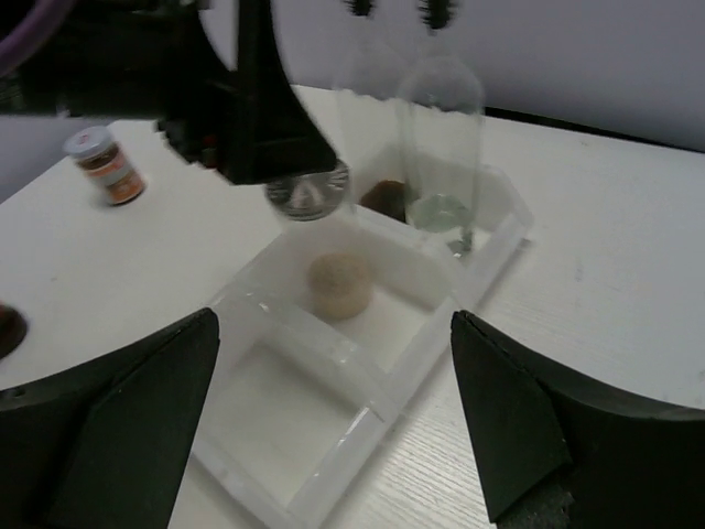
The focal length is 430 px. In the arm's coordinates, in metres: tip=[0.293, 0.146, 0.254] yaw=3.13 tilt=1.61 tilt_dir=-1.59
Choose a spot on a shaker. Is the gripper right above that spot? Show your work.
Shaker: pixel (314, 192)
Going straight down, the gripper lands at: (397, 499)
Offset right in the picture ≈ -0.038 m
Offset up in the picture ≈ 0.175 m
Picture right, in the arm's axes = (cos(yaw), sin(yaw)) = (cos(3.13), sin(3.13)) = (-1.000, 0.012)
Picture up, in the arm's axes = (-sin(yaw), cos(yaw)) = (-0.012, -1.000)
Move = offset right × picture right + offset up × picture up = -0.038 × (-1.000, 0.012) + 0.175 × (-0.012, -1.000) = (0.036, -0.175) m
Target = tip + move = (0.293, 0.146) + (0.036, -0.175) = (0.329, -0.029) m
Distance to move = √(0.036² + (-0.175)²) = 0.179 m
Lined up (within 0.02 m)? 0.179 ≥ 0.02, so no
